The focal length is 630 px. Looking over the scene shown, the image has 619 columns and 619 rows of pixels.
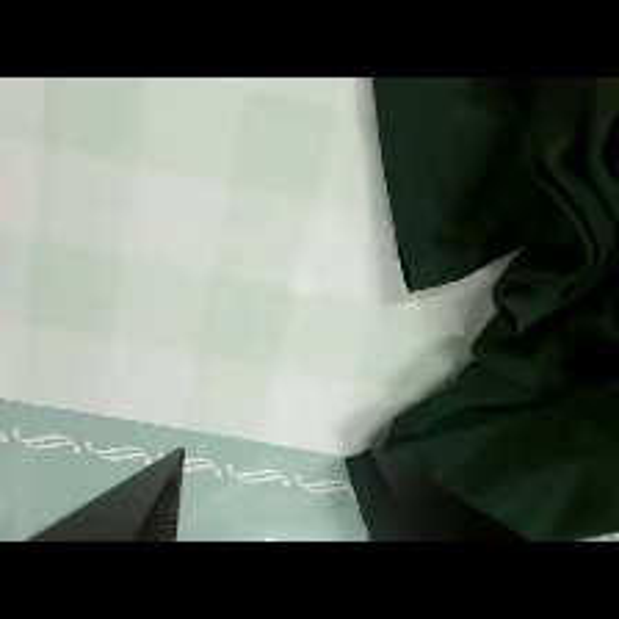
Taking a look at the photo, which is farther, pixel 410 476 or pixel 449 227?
pixel 449 227

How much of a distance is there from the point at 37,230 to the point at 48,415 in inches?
3.67

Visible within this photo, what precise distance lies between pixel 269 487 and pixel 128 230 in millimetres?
152

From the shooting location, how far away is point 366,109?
0.273 meters

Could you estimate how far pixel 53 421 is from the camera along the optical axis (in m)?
0.318

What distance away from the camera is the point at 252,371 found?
1.032 feet

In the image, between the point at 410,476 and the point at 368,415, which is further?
the point at 368,415

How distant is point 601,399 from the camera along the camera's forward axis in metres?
0.300

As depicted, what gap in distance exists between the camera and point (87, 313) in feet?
0.981

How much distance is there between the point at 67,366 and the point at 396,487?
0.197m

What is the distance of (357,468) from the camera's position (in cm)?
32.7

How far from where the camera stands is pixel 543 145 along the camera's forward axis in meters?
0.267

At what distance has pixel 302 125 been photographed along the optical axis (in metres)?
0.274

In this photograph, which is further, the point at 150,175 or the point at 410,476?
the point at 150,175

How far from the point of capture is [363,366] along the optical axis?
31.7 cm

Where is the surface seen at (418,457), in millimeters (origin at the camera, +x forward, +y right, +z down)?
(312, 74, 56)

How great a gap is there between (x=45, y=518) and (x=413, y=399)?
0.669ft

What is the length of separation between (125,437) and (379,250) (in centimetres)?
15.8

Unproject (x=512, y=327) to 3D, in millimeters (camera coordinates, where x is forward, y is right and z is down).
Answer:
(294, 113, -8)

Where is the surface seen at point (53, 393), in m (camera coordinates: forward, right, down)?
(0.313, -0.106, 0.025)

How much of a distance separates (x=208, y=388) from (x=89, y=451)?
0.233ft
